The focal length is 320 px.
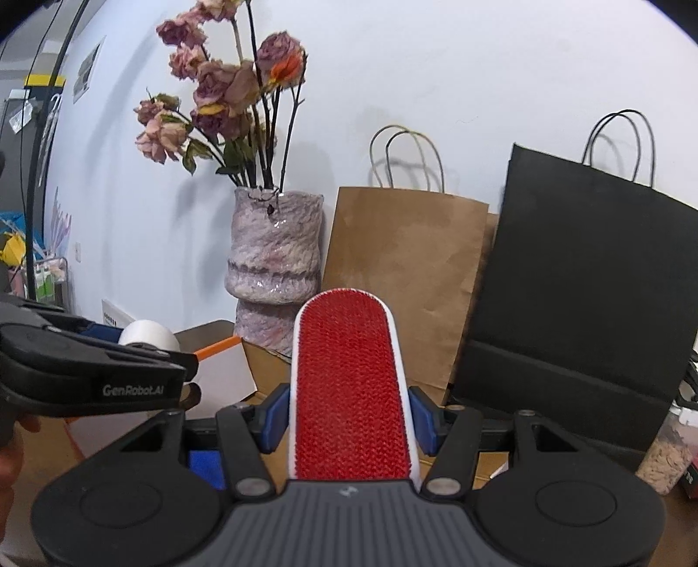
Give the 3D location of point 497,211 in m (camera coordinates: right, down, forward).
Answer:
(0.183, -0.129, 0.360)

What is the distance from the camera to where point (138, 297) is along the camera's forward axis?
31.46 inches

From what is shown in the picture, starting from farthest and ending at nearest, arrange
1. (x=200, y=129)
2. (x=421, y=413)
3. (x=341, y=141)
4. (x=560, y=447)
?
(x=341, y=141), (x=200, y=129), (x=421, y=413), (x=560, y=447)

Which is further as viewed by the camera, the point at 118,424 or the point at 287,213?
the point at 287,213

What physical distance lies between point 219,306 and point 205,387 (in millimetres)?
362

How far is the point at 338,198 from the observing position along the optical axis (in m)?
0.42

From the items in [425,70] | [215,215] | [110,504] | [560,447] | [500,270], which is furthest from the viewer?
[215,215]

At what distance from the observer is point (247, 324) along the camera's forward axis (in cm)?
43.4

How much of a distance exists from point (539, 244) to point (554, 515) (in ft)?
0.90

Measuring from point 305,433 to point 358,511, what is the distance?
64 millimetres

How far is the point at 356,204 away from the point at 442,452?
377mm

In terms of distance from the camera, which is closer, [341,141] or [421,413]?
[421,413]

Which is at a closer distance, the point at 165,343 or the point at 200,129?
the point at 165,343

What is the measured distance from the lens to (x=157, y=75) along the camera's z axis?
61.7cm

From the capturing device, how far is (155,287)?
2.434ft

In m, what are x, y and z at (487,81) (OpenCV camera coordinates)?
(0.181, -0.309, 0.319)

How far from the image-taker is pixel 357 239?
0.41m

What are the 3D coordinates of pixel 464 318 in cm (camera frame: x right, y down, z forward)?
(12.4, 0.3, 34.0)

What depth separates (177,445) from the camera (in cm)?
6.7

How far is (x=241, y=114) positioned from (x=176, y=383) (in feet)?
1.03

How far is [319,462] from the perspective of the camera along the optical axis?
10.3 centimetres

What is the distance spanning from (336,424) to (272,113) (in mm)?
343

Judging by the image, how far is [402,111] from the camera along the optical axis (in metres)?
0.38
